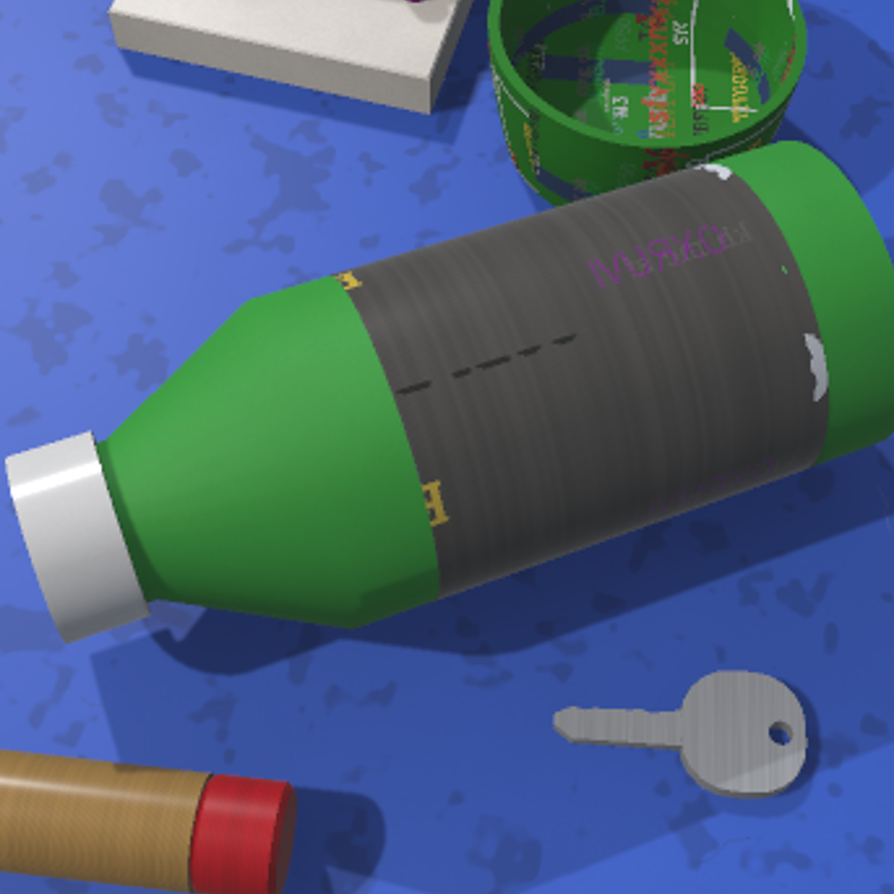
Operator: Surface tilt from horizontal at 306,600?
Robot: 87°
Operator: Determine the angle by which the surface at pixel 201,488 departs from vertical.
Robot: 53°
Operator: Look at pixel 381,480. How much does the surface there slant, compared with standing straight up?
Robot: 48°
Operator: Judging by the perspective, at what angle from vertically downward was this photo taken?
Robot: 30°
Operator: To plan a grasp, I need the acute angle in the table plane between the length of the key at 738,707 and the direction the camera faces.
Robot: 85°
